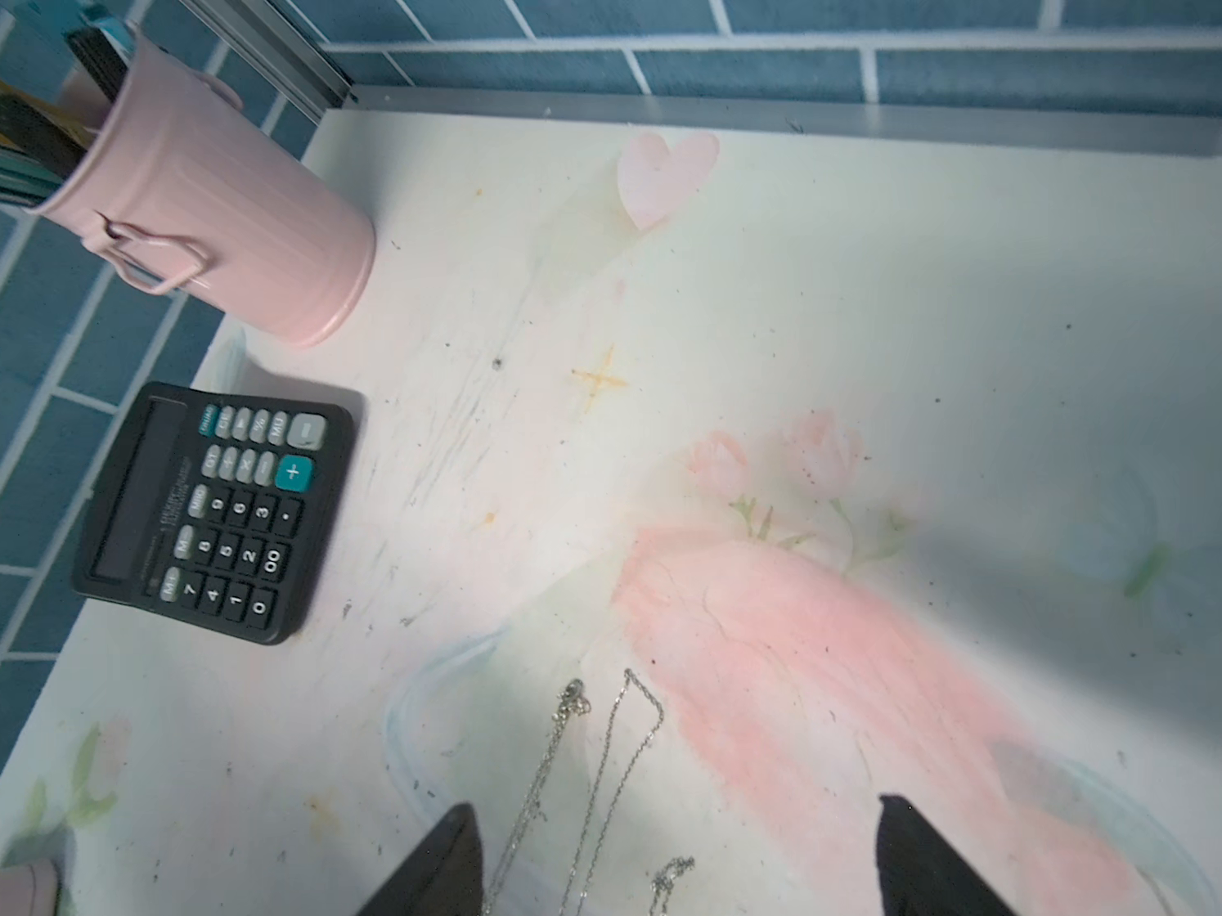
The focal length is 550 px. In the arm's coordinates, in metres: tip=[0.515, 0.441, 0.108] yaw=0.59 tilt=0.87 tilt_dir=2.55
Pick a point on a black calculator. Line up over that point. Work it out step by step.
Black calculator: at (222, 475)
Where the gripper would land: (781, 772)
Gap right in the picture ≈ -0.289 m
Gap up in the picture ≈ 0.126 m
Picture right, in the arm's axes = (cos(yaw), sin(yaw)) = (cos(0.59), sin(0.59)) = (0.831, 0.556)
Picture up, in the arm's axes = (-sin(yaw), cos(yaw)) = (-0.556, 0.831)
Move = gap right × picture right + gap up × picture up = -0.289 × (0.831, 0.556) + 0.126 × (-0.556, 0.831) = (-0.310, -0.056) m
Target = tip + move = (0.515, 0.441) + (-0.310, -0.056) = (0.205, 0.385) m
Length of the move = √((-0.310)² + (-0.056)²) = 0.315 m
Lined up before the move (within 0.02 m)? 0.315 ≥ 0.02, so no
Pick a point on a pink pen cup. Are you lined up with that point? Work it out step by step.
Pink pen cup: at (200, 209)
Where the gripper would land: (781, 772)
Gap right in the picture ≈ -0.234 m
Gap up in the picture ≈ 0.218 m
Picture right, in the arm's axes = (cos(yaw), sin(yaw)) = (cos(0.59), sin(0.59)) = (0.831, 0.556)
Picture up, in the arm's axes = (-sin(yaw), cos(yaw)) = (-0.556, 0.831)
Move = gap right × picture right + gap up × picture up = -0.234 × (0.831, 0.556) + 0.218 × (-0.556, 0.831) = (-0.316, 0.051) m
Target = tip + move = (0.515, 0.441) + (-0.316, 0.051) = (0.199, 0.492) m
Length of the move = √((-0.316)² + 0.051²) = 0.320 m
Lined up (within 0.02 m)? 0.320 ≥ 0.02, so no
